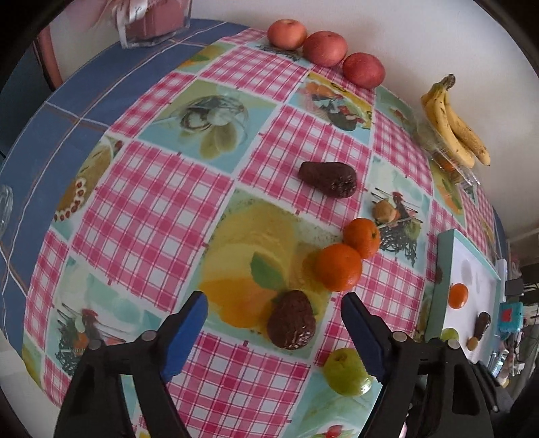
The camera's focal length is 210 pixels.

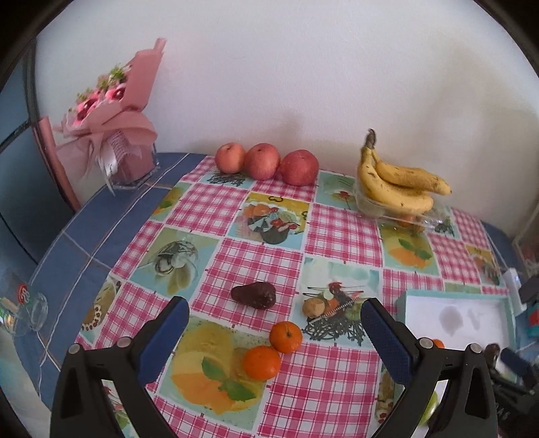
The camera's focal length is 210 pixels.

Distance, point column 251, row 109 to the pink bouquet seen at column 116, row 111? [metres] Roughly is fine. 0.30
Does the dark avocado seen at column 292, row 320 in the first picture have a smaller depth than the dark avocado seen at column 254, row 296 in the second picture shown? yes
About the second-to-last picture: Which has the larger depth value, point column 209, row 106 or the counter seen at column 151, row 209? point column 209, row 106
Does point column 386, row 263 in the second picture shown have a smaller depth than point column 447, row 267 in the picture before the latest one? no
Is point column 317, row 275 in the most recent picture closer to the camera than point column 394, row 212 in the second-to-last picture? no
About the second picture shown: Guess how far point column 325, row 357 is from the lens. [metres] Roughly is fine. 0.21
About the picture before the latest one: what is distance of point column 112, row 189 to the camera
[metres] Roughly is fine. 0.15
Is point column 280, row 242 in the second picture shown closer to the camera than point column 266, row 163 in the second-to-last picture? no
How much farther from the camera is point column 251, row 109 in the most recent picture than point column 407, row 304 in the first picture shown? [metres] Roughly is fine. 0.22
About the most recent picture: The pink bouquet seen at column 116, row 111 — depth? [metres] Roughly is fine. 0.24
